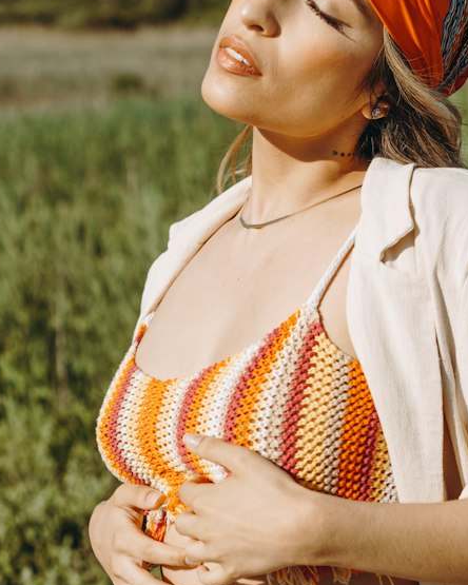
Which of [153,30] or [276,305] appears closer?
[276,305]

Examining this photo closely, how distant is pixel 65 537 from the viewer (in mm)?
4372

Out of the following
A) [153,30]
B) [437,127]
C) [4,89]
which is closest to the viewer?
[437,127]

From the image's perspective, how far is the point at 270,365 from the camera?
1.39 meters

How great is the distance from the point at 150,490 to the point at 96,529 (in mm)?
125

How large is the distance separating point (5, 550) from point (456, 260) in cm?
323

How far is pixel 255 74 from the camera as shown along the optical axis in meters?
1.48

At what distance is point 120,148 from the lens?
998cm

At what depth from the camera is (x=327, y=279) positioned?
1.39 metres

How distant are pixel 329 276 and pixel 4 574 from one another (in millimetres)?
3033

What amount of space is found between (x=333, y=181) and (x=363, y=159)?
0.17 feet

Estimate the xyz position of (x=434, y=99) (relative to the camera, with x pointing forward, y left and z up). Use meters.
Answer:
(1.50, -0.27, 0.26)

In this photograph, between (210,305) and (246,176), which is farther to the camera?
(246,176)

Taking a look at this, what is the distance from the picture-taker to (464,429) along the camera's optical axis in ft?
4.44

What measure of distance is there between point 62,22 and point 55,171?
32.9 meters

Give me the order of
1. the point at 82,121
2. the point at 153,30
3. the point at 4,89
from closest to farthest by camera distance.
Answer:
the point at 82,121 < the point at 4,89 < the point at 153,30

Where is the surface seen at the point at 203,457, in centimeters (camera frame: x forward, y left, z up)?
(138, 3, -20)

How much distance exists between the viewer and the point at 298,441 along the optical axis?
1.35 metres

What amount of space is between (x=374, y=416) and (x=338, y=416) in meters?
0.05

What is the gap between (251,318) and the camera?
1507 mm

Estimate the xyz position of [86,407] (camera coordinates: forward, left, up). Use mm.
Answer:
(4957, 613, -485)

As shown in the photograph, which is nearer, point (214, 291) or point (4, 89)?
point (214, 291)

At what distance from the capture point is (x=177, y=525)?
1.37 m
